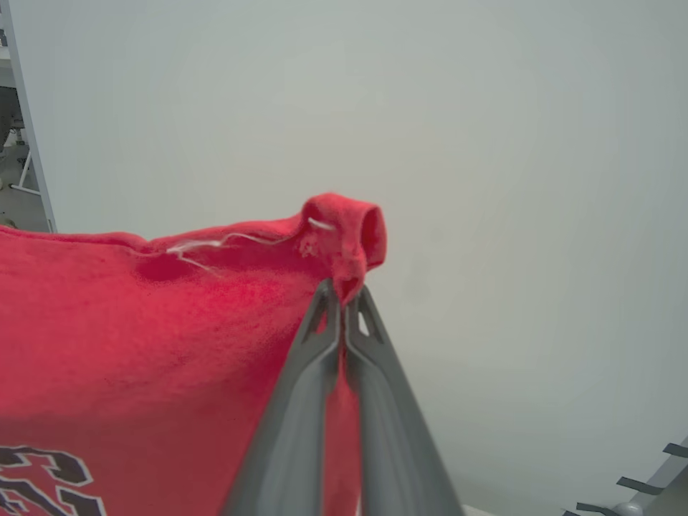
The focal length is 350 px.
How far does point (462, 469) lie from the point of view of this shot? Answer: ~628 millimetres
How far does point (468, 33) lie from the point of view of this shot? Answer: ~387 millimetres
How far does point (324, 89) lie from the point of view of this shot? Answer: ~451 millimetres
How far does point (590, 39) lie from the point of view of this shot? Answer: ~359 millimetres
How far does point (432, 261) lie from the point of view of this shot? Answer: ~500 millimetres
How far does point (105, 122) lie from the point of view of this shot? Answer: ~569 millimetres
